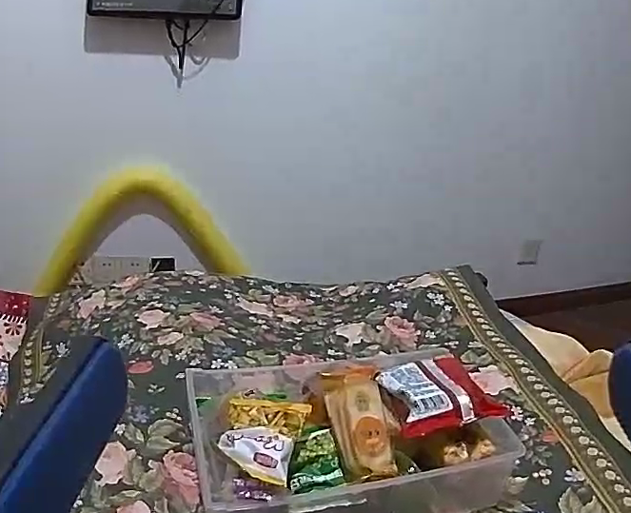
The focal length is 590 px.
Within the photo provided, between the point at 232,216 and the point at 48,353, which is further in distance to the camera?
the point at 232,216

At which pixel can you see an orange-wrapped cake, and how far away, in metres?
(361, 421), 0.436 metres

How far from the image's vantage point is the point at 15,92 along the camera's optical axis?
53.09 inches

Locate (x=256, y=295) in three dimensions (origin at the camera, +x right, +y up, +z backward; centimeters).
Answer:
(-9.3, -6.2, -92.3)

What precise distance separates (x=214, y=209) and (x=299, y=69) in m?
0.447

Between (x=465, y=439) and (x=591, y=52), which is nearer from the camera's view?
(x=465, y=439)

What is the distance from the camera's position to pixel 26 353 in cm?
81.1

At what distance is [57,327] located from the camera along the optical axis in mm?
826

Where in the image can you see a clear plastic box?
(465,497)

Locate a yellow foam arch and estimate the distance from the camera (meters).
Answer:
[141,184], 1.501 meters

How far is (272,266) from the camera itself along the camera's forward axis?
1717 millimetres

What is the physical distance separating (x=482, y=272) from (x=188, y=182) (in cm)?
101.0

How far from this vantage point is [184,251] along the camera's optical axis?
1.625 metres

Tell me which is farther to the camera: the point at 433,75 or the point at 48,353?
the point at 433,75

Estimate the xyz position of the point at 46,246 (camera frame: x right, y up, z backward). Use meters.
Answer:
(-0.752, 0.007, -1.518)

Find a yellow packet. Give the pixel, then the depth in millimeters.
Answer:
[261, 406], 443 millimeters

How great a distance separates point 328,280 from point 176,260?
46.1cm

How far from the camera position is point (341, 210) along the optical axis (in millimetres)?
1703

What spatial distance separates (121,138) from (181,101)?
0.188m

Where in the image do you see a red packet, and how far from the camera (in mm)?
(446, 397), 458 mm

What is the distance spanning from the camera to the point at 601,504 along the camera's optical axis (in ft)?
1.451

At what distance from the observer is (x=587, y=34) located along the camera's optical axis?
167.9 cm
